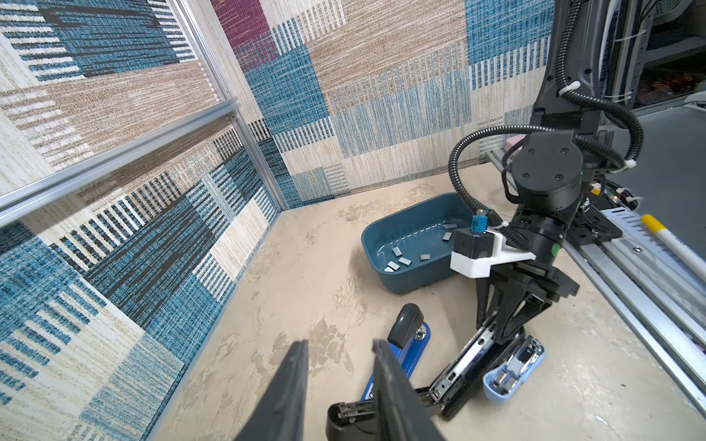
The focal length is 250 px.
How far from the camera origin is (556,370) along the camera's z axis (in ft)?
0.995

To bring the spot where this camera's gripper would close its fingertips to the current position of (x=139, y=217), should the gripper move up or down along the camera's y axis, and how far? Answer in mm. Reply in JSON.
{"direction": "up", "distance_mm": 41}

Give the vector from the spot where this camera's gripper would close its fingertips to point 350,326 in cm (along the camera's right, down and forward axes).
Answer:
(2.2, 14.2, 35.4)

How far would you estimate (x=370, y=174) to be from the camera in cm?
86.4

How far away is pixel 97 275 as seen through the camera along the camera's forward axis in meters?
0.425

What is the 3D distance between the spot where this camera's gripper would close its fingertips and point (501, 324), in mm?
289

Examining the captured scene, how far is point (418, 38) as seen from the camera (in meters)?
0.634

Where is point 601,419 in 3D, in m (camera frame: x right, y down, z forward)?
(0.277, 0.204, 0.262)

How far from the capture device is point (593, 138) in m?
0.286

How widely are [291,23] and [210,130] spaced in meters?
0.358

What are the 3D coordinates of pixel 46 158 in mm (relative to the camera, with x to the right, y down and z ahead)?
(-459, -79, 387)

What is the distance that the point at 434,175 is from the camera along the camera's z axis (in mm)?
826

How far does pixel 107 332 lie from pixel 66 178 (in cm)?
24.7

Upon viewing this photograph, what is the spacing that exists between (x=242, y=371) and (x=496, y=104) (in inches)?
33.87

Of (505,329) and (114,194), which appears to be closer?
(505,329)

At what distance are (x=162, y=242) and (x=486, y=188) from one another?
772 millimetres

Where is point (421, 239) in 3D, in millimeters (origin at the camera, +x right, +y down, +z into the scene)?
(185, 56, 559)

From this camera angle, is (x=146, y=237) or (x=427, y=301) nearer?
(x=427, y=301)

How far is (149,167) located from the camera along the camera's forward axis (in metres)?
0.542

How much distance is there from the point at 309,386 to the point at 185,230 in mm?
440

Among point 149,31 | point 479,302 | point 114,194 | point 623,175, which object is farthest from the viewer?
point 149,31

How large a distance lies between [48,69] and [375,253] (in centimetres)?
65.5

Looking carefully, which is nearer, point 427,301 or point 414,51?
point 427,301

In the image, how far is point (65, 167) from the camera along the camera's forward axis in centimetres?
40.6

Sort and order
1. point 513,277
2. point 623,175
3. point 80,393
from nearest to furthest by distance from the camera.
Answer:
1. point 513,277
2. point 80,393
3. point 623,175

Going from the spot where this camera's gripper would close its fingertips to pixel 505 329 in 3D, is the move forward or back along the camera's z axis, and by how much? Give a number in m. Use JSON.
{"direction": "forward", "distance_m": 0.207}

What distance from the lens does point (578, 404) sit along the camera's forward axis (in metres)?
0.275
